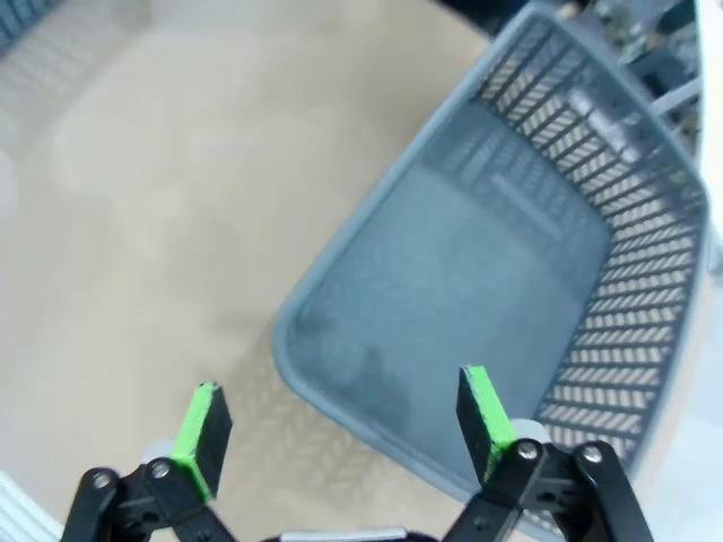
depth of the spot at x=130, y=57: 28.4 centimetres.
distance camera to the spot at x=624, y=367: 25.4 centimetres.
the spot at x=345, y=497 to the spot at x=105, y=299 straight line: 22.4 centimetres.
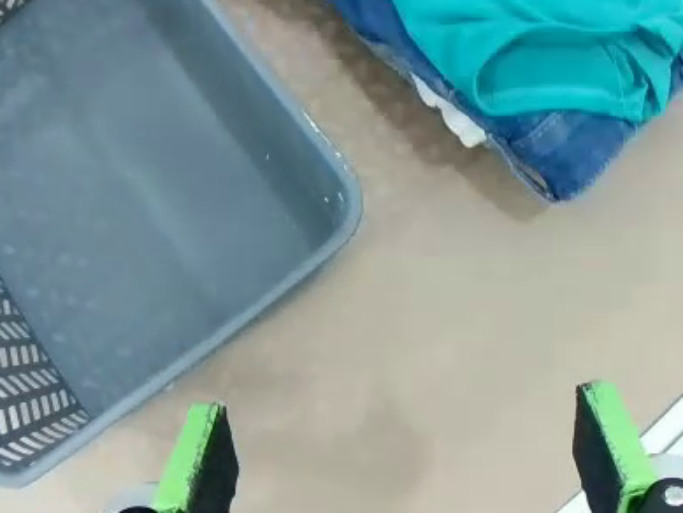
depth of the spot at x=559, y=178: 31.9 centimetres.
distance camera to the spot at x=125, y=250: 38.8 centimetres.
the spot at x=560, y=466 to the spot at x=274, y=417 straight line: 18.1 centimetres.
